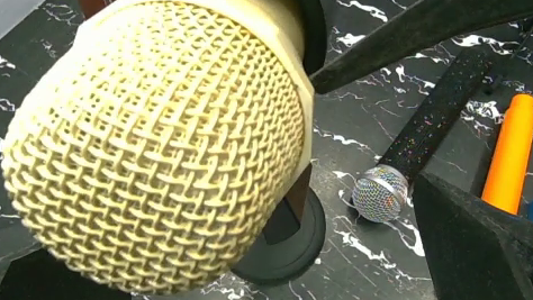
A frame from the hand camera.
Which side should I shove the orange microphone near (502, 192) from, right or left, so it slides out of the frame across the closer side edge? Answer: left
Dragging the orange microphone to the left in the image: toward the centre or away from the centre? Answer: toward the centre
